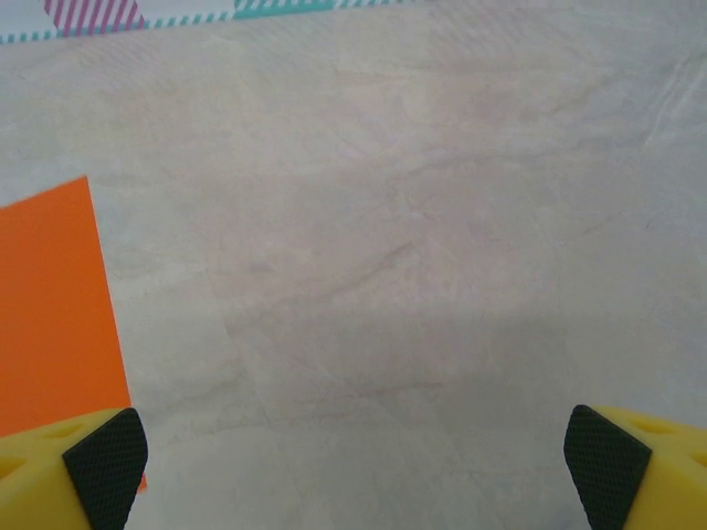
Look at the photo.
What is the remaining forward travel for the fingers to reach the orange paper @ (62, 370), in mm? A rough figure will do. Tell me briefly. 82 millimeters.
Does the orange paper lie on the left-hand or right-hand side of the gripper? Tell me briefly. Should be left.
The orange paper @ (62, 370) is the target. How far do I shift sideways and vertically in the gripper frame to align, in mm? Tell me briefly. Move the gripper 129 millimeters left and 53 millimeters down.
